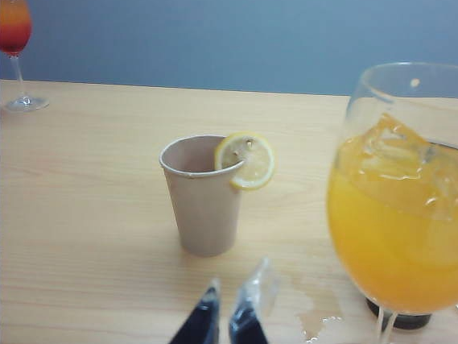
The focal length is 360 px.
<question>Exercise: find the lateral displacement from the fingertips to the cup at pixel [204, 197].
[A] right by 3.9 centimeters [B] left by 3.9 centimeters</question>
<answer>B</answer>
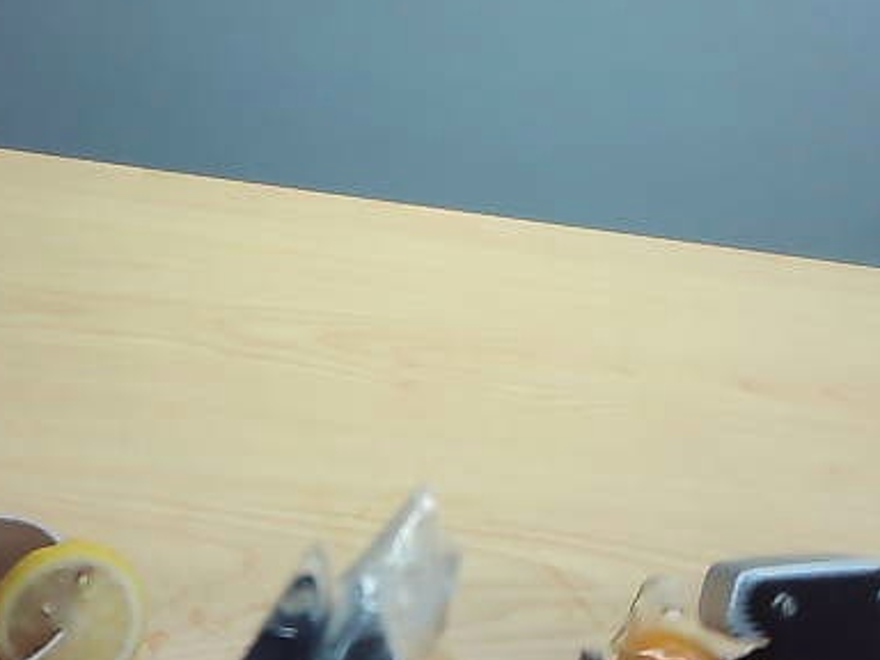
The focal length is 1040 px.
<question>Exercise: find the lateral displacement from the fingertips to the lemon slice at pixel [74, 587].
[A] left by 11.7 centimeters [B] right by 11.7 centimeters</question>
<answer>A</answer>
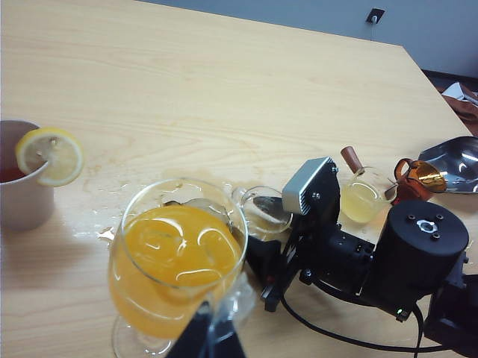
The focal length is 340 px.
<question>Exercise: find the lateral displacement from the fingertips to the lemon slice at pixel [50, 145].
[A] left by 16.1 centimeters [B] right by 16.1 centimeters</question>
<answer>A</answer>
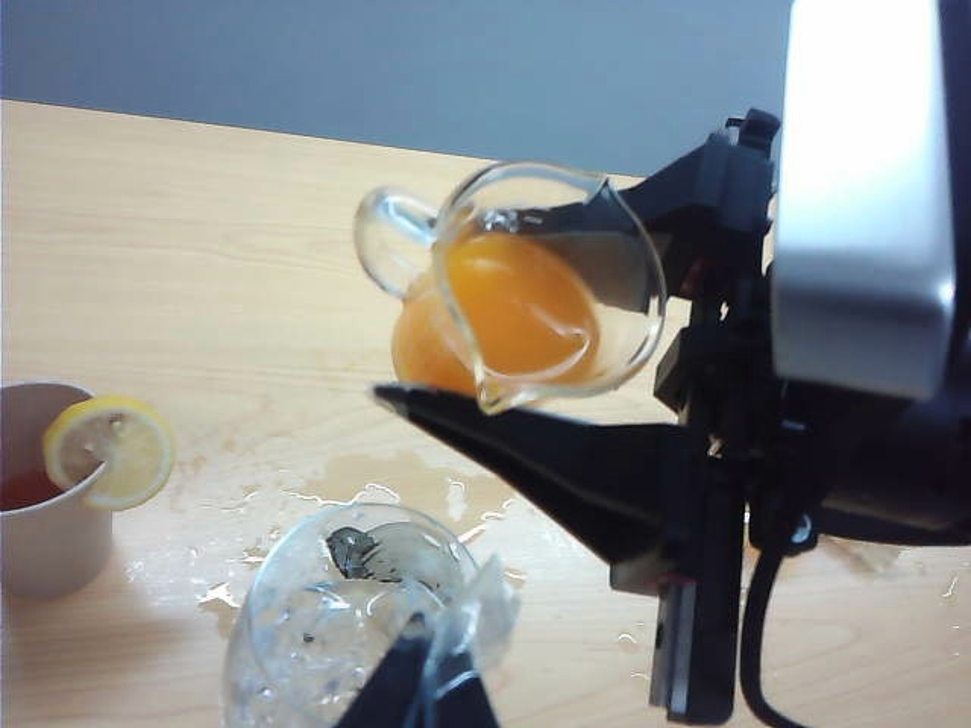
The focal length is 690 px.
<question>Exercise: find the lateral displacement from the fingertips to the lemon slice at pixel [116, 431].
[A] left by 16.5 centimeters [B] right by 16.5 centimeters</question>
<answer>A</answer>
